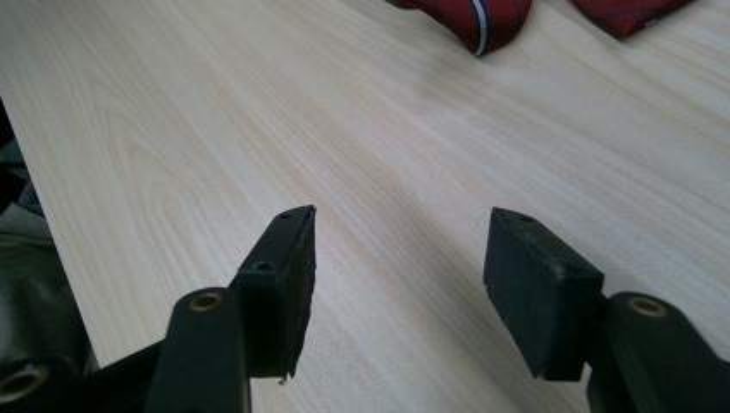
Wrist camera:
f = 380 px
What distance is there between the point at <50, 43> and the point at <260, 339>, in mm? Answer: Around 357 mm, point to point.
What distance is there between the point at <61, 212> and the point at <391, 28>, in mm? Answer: Around 223 mm, point to point.
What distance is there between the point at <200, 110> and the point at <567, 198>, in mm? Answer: Around 194 mm, point to point.
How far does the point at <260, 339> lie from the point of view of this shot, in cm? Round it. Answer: Looks like 7 cm.
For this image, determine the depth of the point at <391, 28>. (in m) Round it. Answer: 0.19 m or so.
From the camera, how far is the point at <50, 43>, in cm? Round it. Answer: 30 cm from the camera.
